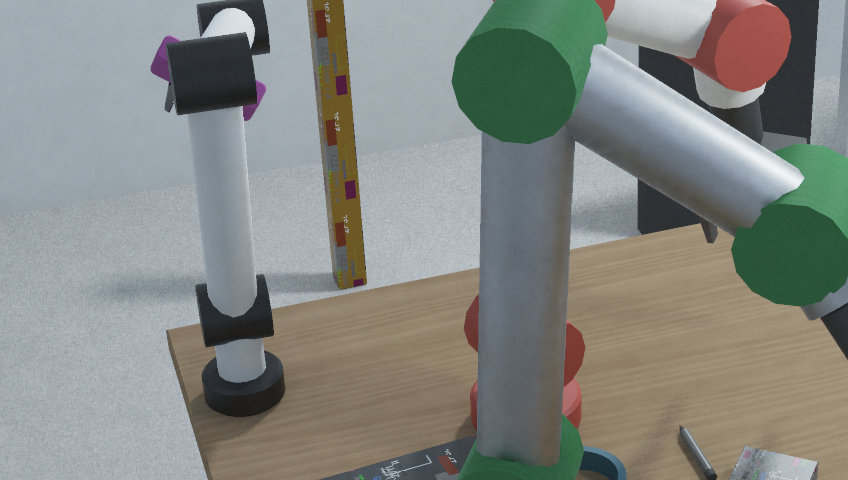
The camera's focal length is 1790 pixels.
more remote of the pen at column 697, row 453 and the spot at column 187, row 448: The spot at column 187, row 448.
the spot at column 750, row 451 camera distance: 1.78 m.
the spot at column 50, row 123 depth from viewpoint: 4.11 m.
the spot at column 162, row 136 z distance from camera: 4.20 m.
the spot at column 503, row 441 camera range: 1.49 m.
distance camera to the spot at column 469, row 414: 1.90 m.
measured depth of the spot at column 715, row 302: 2.06 m.
